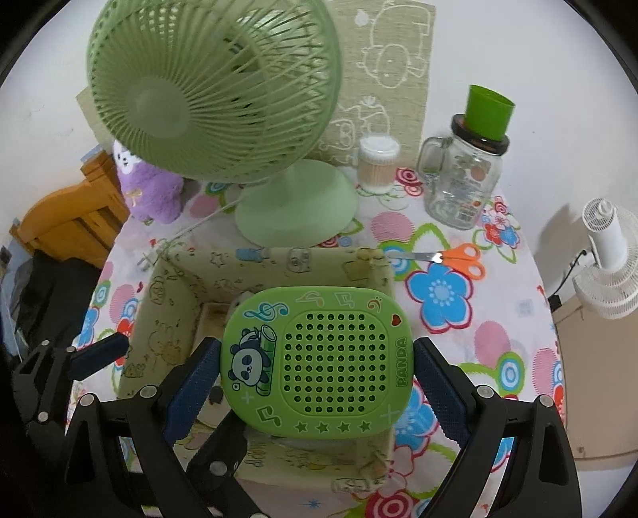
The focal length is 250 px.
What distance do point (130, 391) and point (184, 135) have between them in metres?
0.193

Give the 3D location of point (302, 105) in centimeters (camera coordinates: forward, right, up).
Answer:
(12.2, -0.9, 10.0)

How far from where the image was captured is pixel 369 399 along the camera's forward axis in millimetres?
99

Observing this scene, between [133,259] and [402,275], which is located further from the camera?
[133,259]

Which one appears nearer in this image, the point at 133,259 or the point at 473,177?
the point at 473,177

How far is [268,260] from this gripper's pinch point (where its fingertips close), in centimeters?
7.6

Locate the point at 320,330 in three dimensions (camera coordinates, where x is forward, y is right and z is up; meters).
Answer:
(0.111, 0.002, -0.027)

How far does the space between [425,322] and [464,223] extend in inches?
5.75

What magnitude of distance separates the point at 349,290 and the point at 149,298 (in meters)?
0.166

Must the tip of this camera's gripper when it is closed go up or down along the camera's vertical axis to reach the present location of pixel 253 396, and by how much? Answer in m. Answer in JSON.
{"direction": "down", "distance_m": 0.019}

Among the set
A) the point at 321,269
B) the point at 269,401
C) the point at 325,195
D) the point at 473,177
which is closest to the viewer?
the point at 269,401

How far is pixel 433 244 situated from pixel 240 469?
304mm

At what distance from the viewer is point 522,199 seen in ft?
1.276

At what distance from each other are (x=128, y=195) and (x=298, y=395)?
1.315ft

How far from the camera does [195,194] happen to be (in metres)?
0.383

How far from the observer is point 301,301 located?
11.4 centimetres

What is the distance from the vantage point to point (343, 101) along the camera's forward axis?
28.7 cm

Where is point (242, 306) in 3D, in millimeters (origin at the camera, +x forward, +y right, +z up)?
(114, -36, -16)

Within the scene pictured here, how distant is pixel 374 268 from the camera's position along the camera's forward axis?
0.548ft

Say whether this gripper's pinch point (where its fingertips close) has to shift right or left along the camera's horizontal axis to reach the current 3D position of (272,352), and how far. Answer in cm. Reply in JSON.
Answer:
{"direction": "left", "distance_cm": 2.1}

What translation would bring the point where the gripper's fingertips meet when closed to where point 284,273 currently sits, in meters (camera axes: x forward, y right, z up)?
(0.057, -0.026, 0.036)

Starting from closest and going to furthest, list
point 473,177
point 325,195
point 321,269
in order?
point 321,269, point 473,177, point 325,195

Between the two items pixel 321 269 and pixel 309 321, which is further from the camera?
pixel 321 269

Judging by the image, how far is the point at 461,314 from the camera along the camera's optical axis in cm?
23.4

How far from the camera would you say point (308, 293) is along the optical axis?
4.54 inches

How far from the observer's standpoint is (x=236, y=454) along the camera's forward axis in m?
0.083

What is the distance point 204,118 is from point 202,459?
0.576 ft
